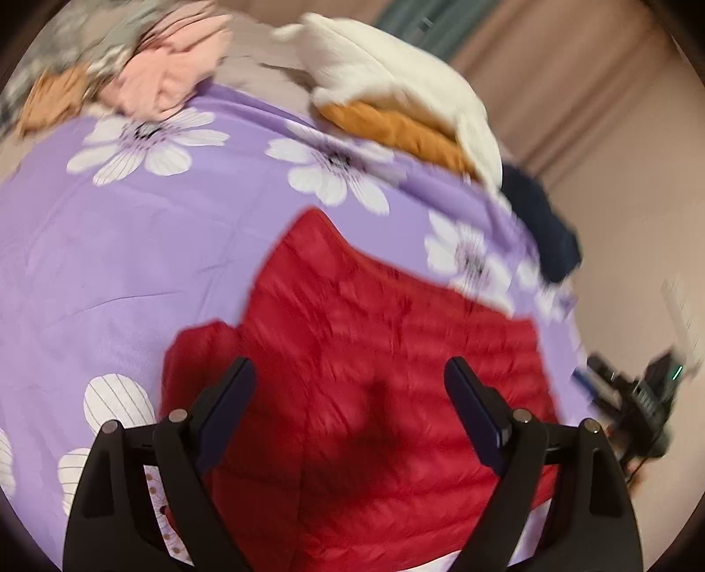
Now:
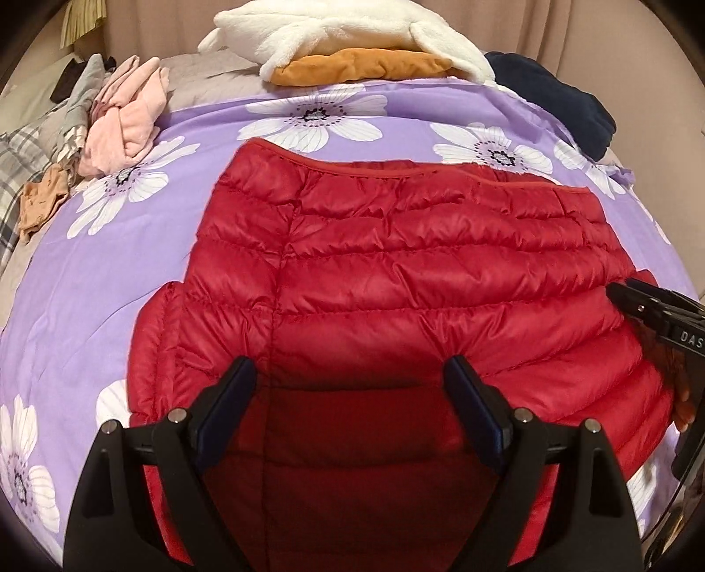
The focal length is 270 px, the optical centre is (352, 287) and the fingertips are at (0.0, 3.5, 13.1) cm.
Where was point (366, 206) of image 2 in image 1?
[382, 311]
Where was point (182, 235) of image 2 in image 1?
[201, 246]
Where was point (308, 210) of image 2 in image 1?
[343, 297]
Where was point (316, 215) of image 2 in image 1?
[347, 303]
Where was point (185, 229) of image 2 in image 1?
[205, 239]
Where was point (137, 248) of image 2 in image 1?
[149, 233]
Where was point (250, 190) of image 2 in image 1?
[306, 260]
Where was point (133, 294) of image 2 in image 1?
[142, 287]
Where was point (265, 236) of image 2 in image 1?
[308, 306]
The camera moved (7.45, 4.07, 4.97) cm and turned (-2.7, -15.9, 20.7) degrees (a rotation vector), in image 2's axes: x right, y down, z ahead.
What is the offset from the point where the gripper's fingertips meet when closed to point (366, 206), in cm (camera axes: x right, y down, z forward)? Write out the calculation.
Match in image 1: (382, 311)
Lens distortion: small
Without the rotation = (382, 311) rotated by (2.7, 15.9, -20.7) degrees = (465, 273)
Shift in x = 465 − 366 = 99 px
Pixels from centre = 465 − 352 = 113 px
Depth = (focal length × move right − pixels from centre × move ahead) ÷ shift = (270 × 7.45 − 113 × 4.97) ÷ 99 = (2011.5 − 561.61) ÷ 99 = 1449.89 ÷ 99 = 14.6 cm
Right of the camera ≈ 0.8 cm
Down from the camera ≈ -4.6 cm
Offset = (right, down, depth) − fingertips = (0.8, -4.6, 14.6) − (0.0, 3.5, 13.1) = (0.8, -8.1, 1.5) cm
Would the fingertips close on that exact spot? no
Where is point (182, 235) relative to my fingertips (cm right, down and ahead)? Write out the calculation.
Match in image 1: (201, 246)
Lens distortion: too large to triangulate
Depth ≈ 22.0 cm
Right of the camera ≈ -16.4 cm
Down from the camera ≈ -5.0 cm
Offset = (right, down, depth) − fingertips = (-16.4, -5.0, 22.0) − (0.0, 3.5, 13.1) = (-16.4, -8.5, 8.9) cm
Would the fingertips close on that exact spot? no
